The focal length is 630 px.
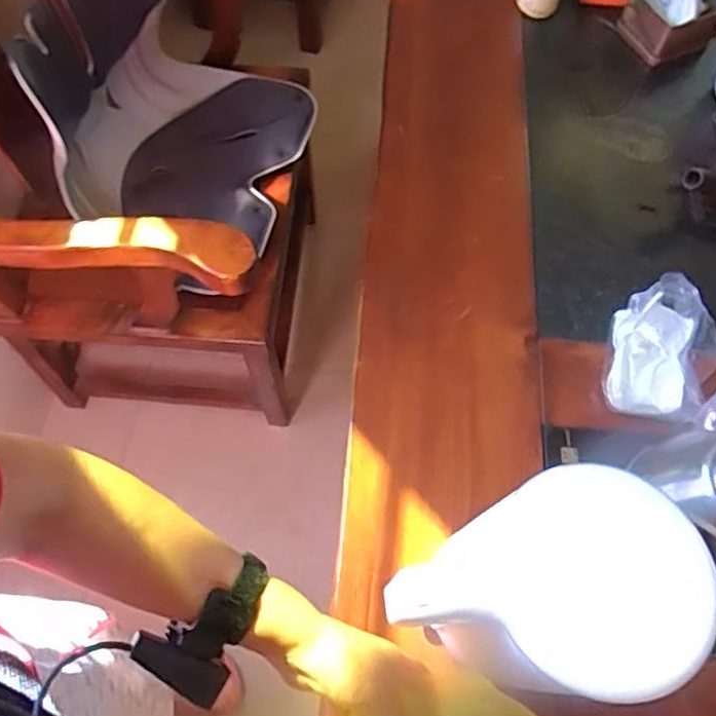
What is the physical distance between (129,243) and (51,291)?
1.141 feet

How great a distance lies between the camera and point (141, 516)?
395 millimetres

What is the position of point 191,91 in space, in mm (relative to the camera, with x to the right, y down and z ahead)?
(-321, -512, 1196)

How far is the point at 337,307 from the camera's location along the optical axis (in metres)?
1.641

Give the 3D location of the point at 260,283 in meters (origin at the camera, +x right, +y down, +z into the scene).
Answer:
(-0.166, -0.128, 1.064)

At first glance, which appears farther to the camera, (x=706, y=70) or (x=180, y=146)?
(x=180, y=146)

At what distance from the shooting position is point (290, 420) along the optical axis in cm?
142.5

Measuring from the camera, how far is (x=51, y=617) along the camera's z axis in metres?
0.636

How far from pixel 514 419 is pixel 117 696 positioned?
502 millimetres

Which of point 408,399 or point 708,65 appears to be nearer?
point 408,399

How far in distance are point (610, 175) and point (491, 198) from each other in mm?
181

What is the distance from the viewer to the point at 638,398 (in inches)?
25.28

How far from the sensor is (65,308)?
1051mm

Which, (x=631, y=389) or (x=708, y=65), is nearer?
(x=631, y=389)

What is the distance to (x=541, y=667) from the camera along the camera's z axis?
353 millimetres

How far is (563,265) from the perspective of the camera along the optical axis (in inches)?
29.85

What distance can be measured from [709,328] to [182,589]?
584 millimetres

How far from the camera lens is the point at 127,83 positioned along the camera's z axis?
3.560 feet

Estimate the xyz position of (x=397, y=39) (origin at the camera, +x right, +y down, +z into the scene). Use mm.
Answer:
(56, -456, 898)

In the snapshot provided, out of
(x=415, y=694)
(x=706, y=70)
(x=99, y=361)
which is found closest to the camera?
(x=415, y=694)

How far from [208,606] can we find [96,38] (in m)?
0.918

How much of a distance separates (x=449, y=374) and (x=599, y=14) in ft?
2.169

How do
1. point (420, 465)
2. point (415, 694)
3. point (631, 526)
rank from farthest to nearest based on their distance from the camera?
point (420, 465), point (415, 694), point (631, 526)
